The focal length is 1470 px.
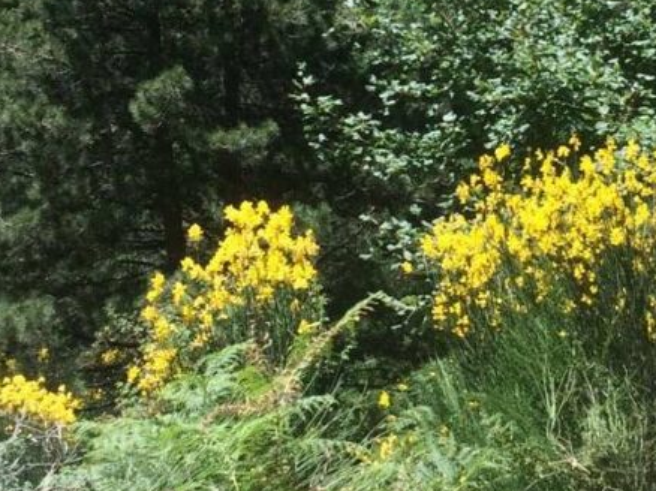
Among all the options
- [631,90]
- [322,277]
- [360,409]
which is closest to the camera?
[360,409]

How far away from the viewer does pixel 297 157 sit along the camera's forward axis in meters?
10.8

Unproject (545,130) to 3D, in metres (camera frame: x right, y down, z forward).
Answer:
(1.26, -0.67, 8.53)

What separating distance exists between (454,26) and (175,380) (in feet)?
14.6

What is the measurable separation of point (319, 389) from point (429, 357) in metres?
1.63

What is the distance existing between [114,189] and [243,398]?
6.60 m

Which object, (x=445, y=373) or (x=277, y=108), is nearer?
(x=445, y=373)

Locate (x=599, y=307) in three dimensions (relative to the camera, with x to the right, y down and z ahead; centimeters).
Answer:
(109, 25, 582)

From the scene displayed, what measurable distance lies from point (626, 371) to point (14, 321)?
6.31 metres

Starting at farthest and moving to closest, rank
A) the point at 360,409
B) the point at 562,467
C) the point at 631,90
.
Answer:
the point at 631,90 → the point at 360,409 → the point at 562,467

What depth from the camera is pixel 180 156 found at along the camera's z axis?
36.2 feet

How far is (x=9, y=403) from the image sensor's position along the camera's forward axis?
10140 millimetres

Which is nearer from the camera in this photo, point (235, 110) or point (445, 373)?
point (445, 373)

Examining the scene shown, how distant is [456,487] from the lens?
494 cm

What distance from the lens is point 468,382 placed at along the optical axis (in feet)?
19.4

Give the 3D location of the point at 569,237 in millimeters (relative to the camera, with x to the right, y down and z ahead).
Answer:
(977, -37, 5919)

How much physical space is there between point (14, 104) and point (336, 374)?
15.2ft

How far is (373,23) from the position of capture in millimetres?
10131

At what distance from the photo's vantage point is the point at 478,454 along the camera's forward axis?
5103 millimetres

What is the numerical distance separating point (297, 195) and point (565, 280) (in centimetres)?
509

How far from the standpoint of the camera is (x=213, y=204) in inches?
431

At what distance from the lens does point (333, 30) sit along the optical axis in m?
10.7

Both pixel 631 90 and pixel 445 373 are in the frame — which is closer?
pixel 445 373
